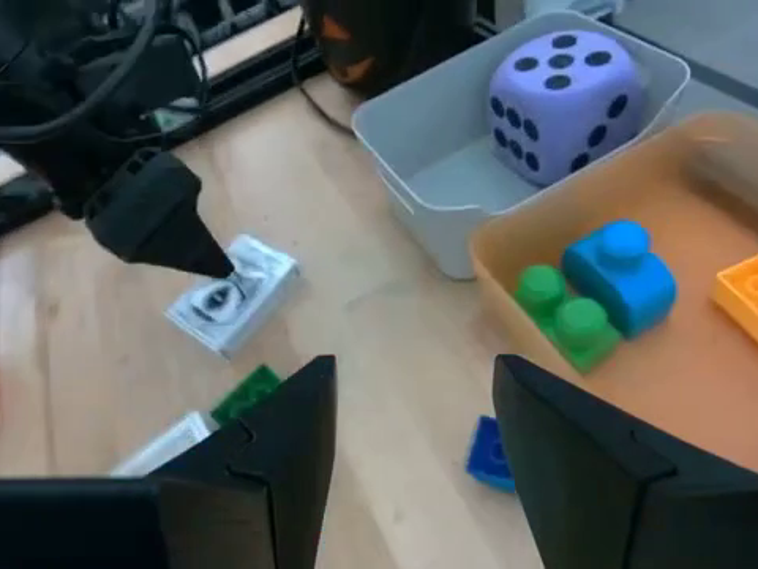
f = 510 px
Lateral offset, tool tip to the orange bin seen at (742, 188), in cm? right: 22.6
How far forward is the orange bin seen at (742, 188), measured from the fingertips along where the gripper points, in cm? 22.3
